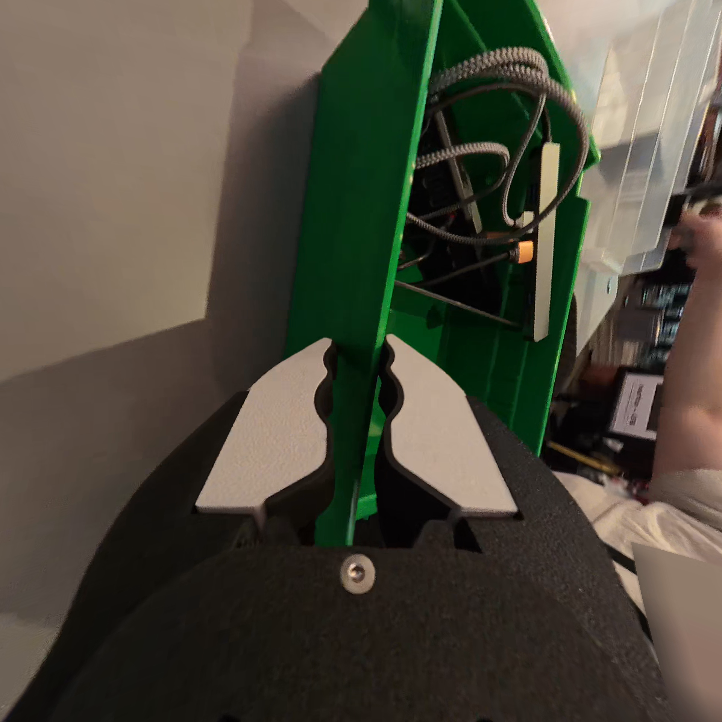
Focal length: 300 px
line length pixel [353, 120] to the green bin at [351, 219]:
49 millimeters.
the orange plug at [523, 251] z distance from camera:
213 millimeters.
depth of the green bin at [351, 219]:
143 millimeters.
